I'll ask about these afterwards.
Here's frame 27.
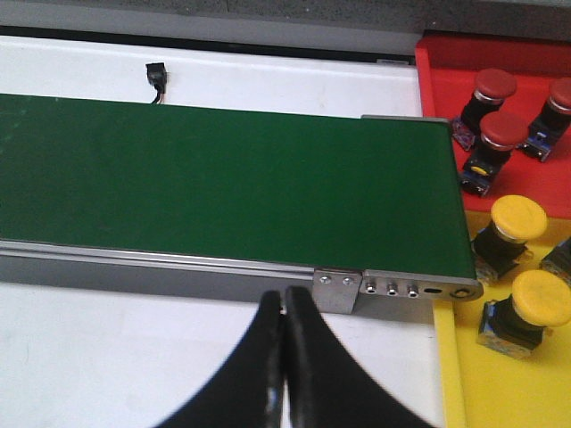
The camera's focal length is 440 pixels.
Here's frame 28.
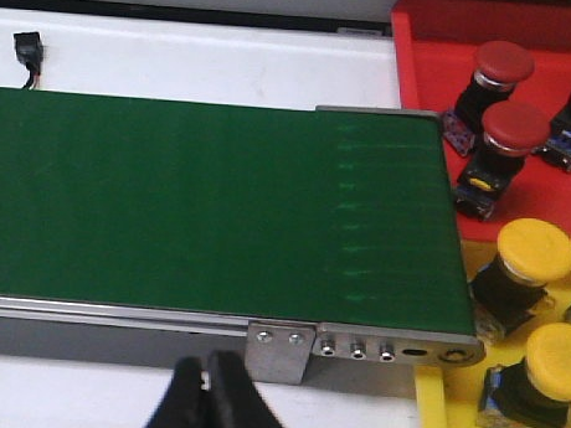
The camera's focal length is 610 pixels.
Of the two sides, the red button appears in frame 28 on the right.
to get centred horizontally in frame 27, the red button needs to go left.
